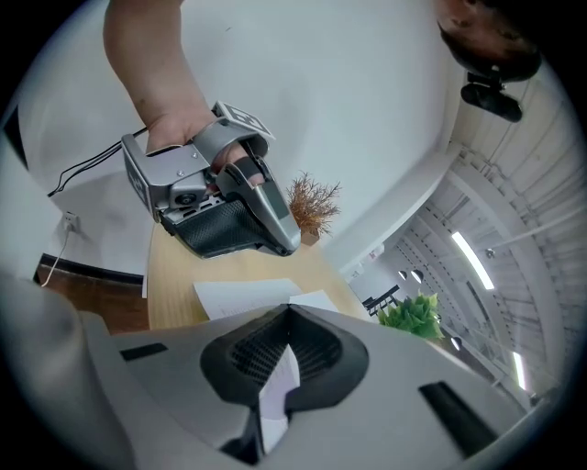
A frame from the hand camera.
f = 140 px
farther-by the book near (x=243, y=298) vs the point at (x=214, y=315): 60 mm
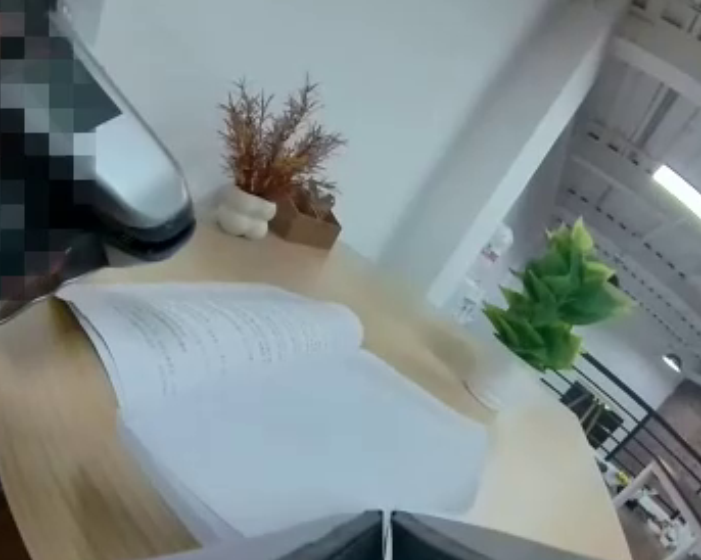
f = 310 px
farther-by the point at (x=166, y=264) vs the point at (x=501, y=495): 120 mm
